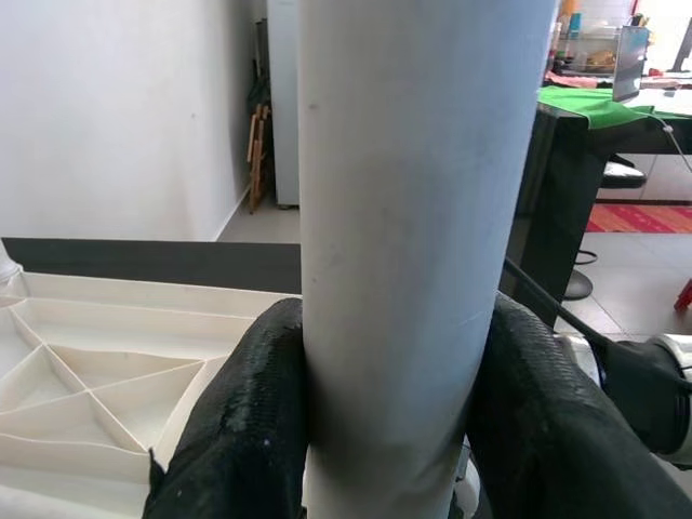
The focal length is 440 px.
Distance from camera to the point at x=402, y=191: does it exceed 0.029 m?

Yes

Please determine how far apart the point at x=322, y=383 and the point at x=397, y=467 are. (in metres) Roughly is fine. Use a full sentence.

The real-world distance between the point at x=322, y=383 and the point at x=397, y=467 is approximately 0.02 m.

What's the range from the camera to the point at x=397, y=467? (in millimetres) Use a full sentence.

The camera sees the point at x=397, y=467 at a depth of 73 mm.

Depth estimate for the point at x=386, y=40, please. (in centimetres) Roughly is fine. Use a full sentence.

The point at x=386, y=40 lies at roughly 5 cm from the camera.

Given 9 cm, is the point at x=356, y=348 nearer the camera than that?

Yes

